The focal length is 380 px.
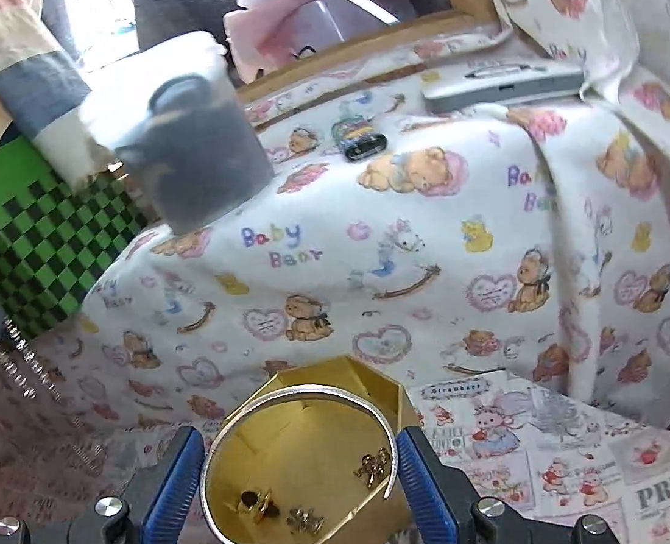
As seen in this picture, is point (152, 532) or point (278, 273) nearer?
point (152, 532)

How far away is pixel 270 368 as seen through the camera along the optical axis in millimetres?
241

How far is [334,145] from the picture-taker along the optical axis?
23.5cm

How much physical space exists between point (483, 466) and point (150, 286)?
22.1 centimetres

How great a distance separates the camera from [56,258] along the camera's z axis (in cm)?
20.5

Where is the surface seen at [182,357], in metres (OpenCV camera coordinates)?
(-0.108, 0.059, 0.243)

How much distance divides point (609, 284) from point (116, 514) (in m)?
0.244

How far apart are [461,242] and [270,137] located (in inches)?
6.53

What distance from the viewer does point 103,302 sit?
0.221m

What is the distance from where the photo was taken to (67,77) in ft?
0.658

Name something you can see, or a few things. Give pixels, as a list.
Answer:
- silver bangle (300, 395)
- tray (361, 388)
- chain (19, 342)

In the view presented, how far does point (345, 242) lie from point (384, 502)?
120 millimetres

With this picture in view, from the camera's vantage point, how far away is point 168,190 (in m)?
0.196

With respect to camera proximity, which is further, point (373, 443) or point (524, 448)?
point (373, 443)

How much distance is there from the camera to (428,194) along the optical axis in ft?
0.538

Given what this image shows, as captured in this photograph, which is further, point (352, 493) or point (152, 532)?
point (352, 493)

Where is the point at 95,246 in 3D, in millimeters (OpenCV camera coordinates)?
(-181, -27, 244)

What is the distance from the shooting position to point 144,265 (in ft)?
0.676
